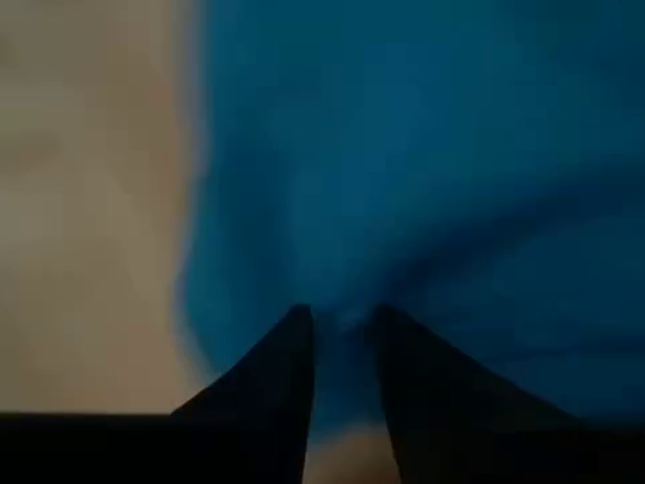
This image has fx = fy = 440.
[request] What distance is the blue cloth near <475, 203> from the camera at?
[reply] The depth is 112 mm.
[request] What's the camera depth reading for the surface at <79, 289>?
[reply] About 193 mm.
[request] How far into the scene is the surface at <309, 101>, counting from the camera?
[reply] Close to 132 mm.
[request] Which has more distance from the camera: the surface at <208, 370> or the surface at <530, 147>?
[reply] It's the surface at <208, 370>.
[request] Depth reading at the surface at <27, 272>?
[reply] I'd say 212 mm.
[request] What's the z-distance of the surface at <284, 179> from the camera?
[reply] It's 137 mm away.
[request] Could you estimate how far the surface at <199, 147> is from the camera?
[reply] I'd estimate 152 mm.
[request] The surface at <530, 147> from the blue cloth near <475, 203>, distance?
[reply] 18 mm
